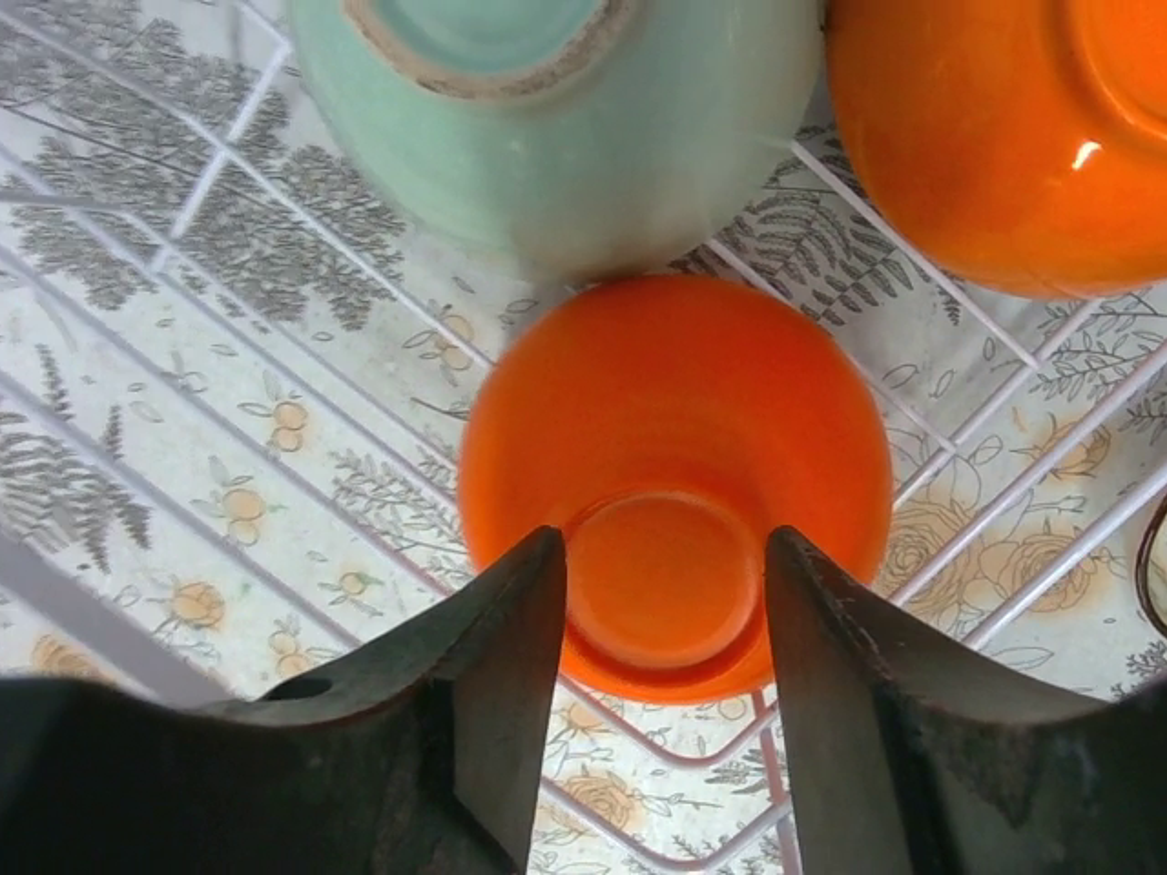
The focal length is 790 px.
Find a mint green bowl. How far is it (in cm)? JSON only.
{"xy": [566, 126], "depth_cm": 14.2}
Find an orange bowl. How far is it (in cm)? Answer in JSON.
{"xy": [1087, 137], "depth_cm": 13.8}
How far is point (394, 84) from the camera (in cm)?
13.5
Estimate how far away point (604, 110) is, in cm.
14.3
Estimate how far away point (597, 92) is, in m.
0.138
